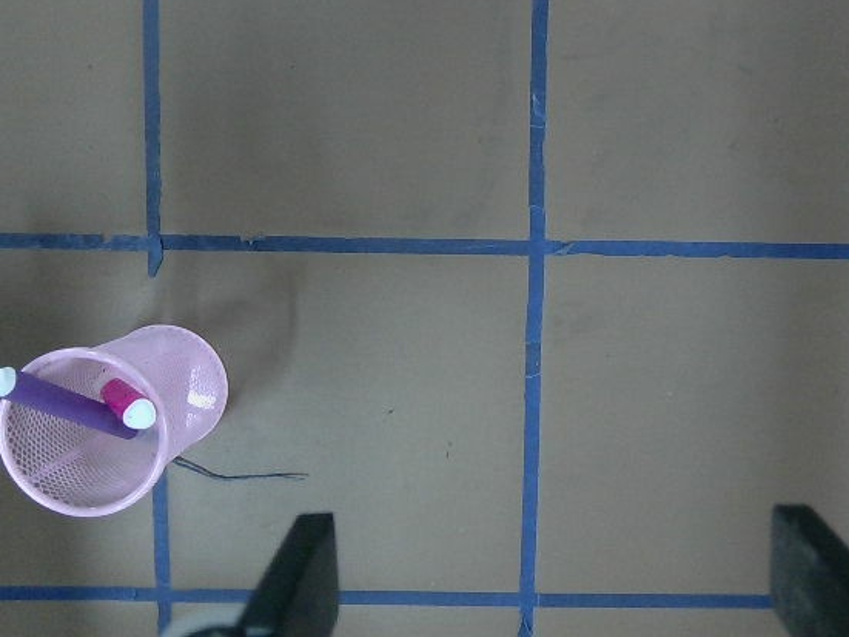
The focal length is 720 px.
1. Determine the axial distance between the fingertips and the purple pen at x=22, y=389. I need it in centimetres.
17.4 centimetres
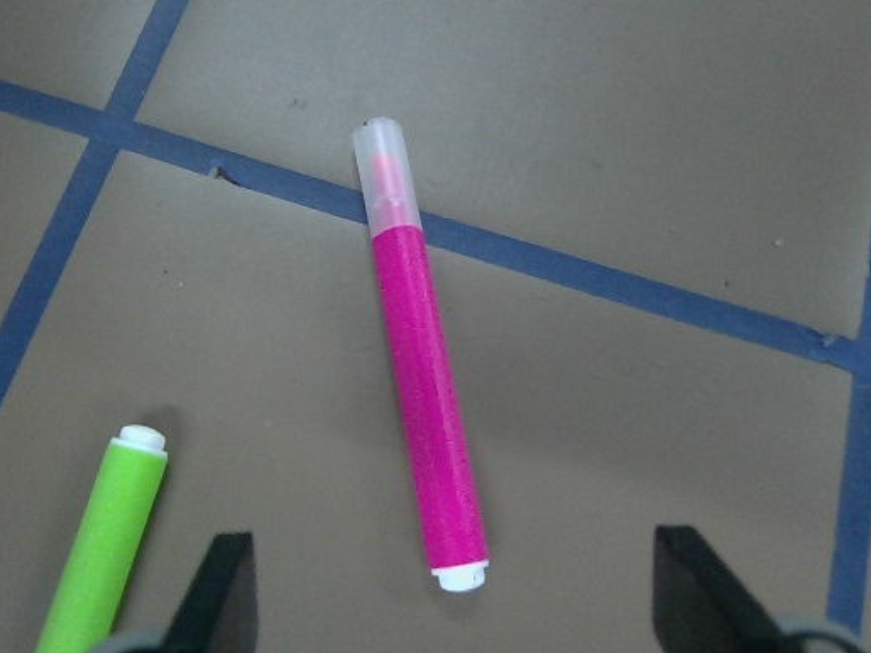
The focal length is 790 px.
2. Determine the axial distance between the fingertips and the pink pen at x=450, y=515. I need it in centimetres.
4.4 centimetres
